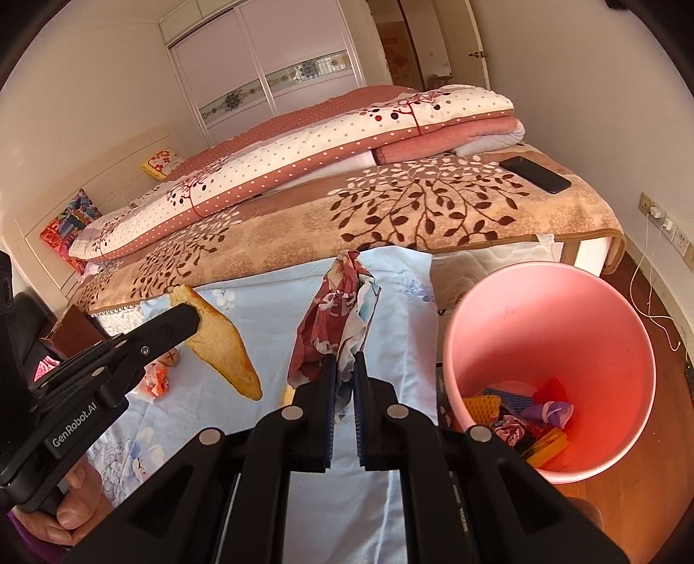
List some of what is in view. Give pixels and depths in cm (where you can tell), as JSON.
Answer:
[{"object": "pink bin", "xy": [615, 303]}, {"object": "crumpled red-patterned wrapper", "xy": [336, 321], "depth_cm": 12.7}]

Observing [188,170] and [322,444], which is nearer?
[322,444]

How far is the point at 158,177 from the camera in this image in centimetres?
146.7

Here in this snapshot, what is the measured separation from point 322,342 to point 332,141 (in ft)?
1.70

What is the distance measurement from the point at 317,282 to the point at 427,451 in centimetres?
29.8

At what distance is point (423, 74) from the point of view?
2.33 m

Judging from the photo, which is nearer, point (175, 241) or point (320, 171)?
point (320, 171)

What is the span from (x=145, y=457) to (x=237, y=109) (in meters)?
2.87

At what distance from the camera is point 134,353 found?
0.09 meters

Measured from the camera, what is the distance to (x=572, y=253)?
1.174 feet

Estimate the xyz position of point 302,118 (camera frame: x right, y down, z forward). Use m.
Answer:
(-0.238, -0.988, 1.249)

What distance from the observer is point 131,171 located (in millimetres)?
1286

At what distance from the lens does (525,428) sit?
265 millimetres

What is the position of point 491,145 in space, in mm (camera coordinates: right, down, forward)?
(346, -352, 488)

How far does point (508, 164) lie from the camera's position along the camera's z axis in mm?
422

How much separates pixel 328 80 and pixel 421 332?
8.268ft

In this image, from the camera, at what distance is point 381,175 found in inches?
20.49

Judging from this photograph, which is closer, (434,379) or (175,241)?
(434,379)
